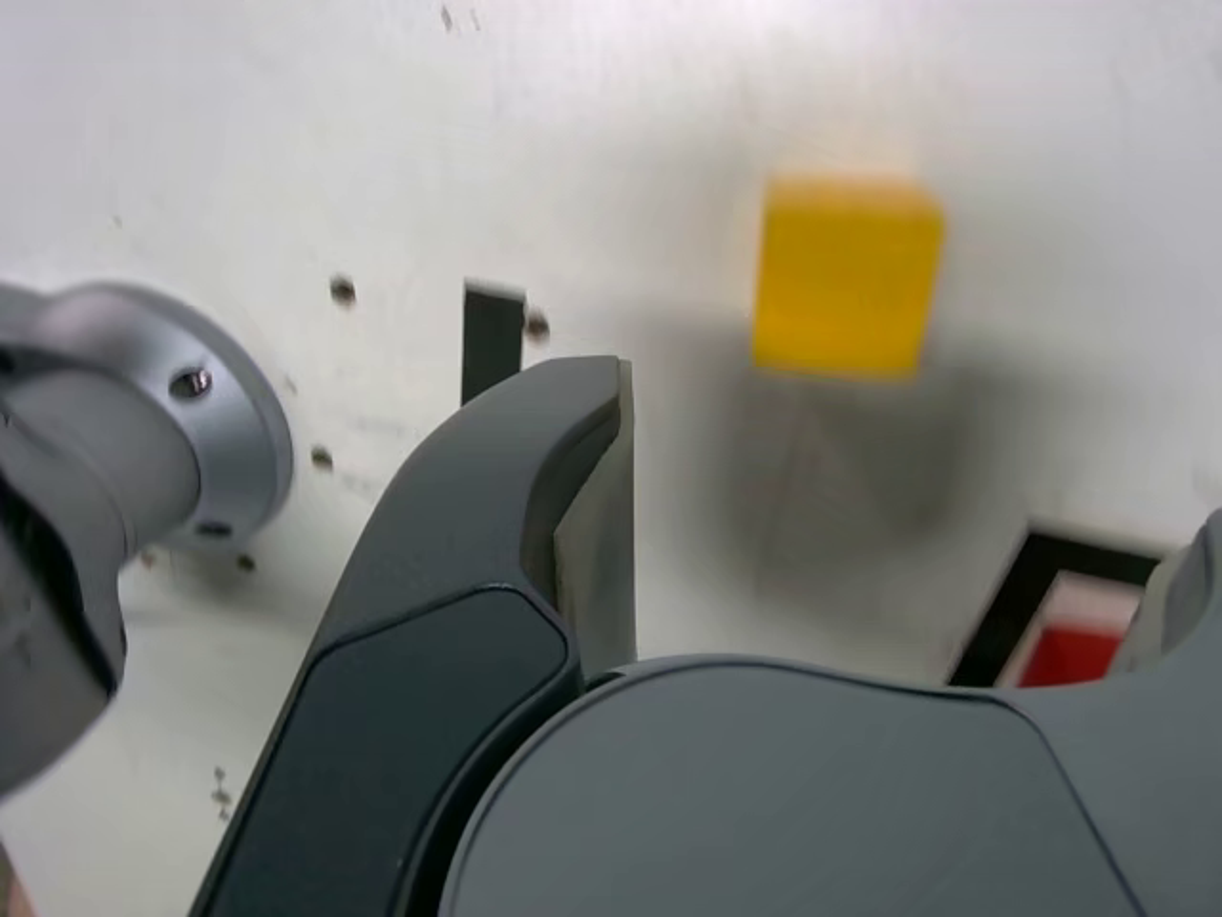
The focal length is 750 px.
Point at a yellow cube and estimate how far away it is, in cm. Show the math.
Position in the image: (850, 243)
Opposite edges: (761, 266), (932, 283)
Size in pixels = √((932 - 761)² + (283 - 266)²) = 172 px
Real size ≈ 3.8 cm
Distance = focal length × real size / size in pixels = 750 × 3.8 / 172 = 16.6 cm
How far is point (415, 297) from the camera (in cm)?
23.6
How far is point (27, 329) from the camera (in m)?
0.248
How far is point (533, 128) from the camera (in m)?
0.205
